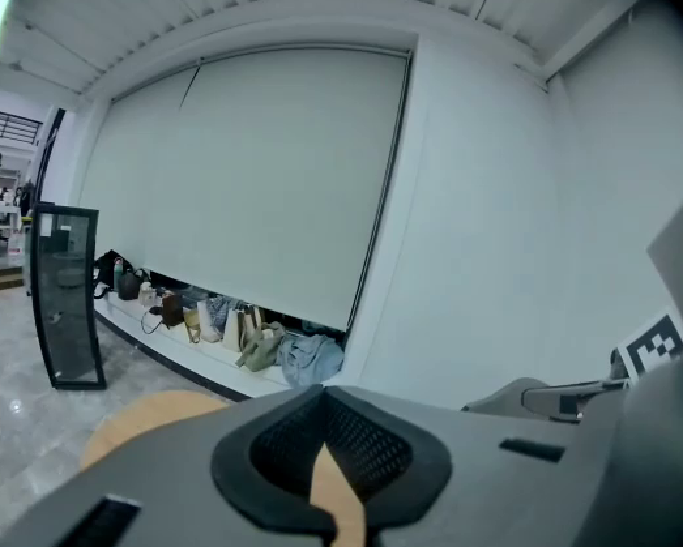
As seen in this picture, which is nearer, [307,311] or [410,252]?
[410,252]

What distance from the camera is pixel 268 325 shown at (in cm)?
107.1

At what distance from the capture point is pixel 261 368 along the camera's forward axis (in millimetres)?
908

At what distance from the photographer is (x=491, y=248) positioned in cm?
87.5

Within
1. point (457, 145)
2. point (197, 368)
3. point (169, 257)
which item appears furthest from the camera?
point (169, 257)

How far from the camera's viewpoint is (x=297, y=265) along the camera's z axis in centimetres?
112.3

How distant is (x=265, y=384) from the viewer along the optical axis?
3.147 feet

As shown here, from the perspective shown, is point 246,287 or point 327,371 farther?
point 246,287

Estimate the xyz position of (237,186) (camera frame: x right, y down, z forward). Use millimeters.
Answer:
(-648, -567, 1100)

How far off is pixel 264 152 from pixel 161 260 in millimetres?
1102

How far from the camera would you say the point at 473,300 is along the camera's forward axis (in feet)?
2.92

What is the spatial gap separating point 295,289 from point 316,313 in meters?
0.19

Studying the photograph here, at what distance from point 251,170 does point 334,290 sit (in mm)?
913

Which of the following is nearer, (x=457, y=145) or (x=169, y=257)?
(x=457, y=145)

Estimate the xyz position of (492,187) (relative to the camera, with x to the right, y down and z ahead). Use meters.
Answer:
(0.785, -0.454, 0.862)

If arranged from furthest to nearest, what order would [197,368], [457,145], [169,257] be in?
[169,257]
[197,368]
[457,145]

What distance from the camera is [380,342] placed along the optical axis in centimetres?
92.9

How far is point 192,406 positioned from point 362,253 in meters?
1.05

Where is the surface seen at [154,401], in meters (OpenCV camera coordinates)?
(-0.616, 0.419, 0.406)

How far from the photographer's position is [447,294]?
899mm

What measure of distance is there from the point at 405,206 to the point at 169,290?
5.176 ft

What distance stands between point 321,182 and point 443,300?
91.1 cm

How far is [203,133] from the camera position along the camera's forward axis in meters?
1.08
